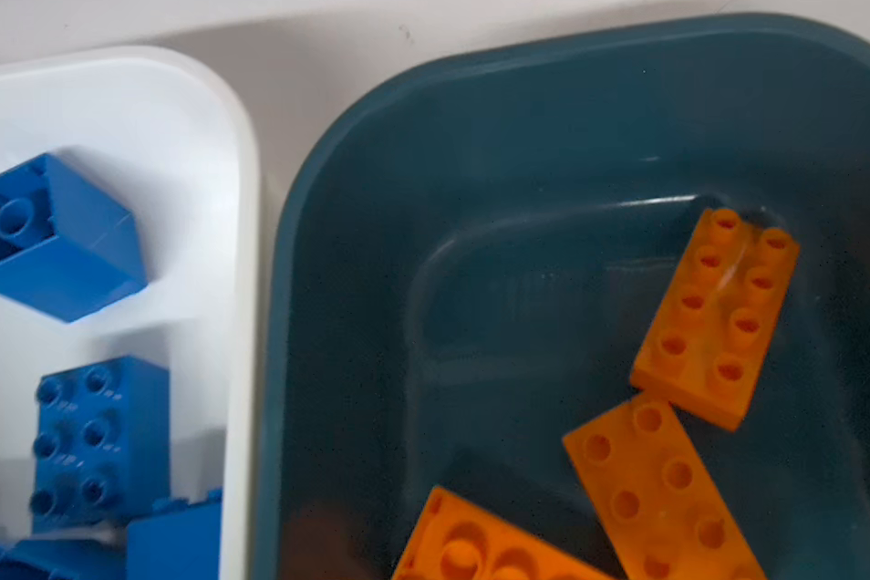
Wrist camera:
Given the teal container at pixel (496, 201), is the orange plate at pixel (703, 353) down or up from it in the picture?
down
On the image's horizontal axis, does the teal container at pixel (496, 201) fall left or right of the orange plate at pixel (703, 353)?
left
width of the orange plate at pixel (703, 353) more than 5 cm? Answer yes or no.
no
